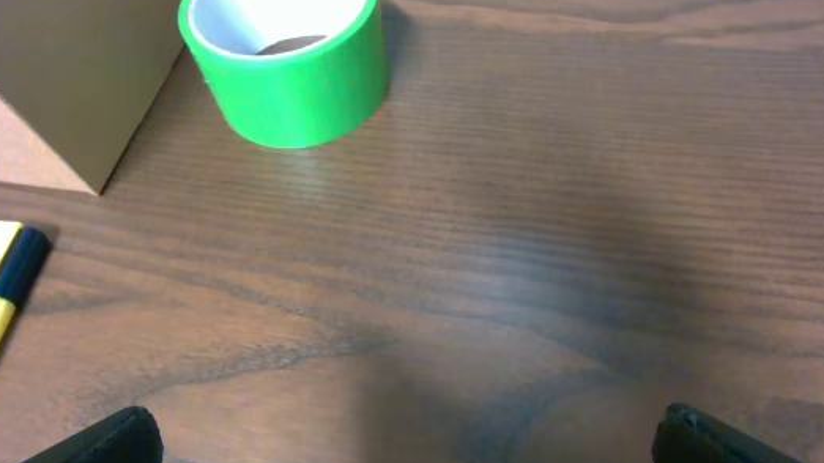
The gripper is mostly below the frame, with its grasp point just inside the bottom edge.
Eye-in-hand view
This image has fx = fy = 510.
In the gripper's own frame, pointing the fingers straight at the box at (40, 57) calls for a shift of 5.5 inches left and 2.4 inches up.
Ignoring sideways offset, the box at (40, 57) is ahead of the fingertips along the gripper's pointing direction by 5.3 inches.
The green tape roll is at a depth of 8.5 inches.
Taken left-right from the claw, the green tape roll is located 1.7 inches left.
